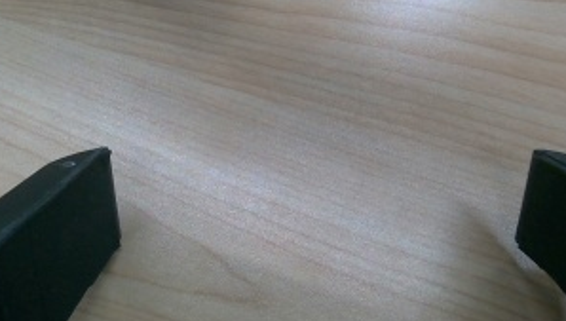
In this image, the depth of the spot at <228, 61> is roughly 12 centimetres.
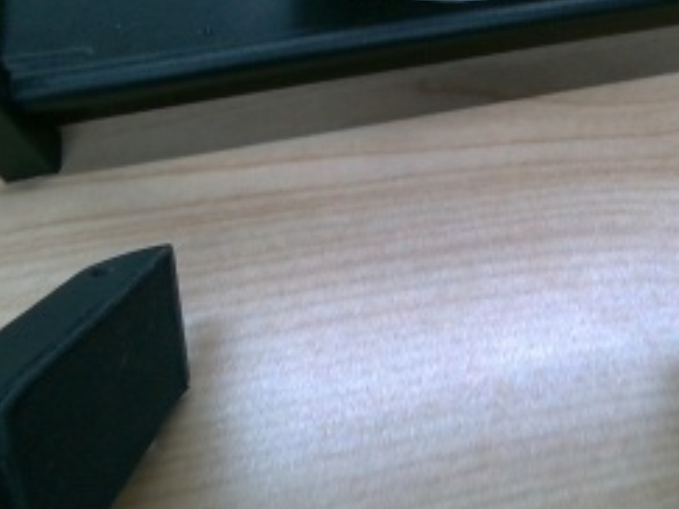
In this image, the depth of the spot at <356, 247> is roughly 11 centimetres.
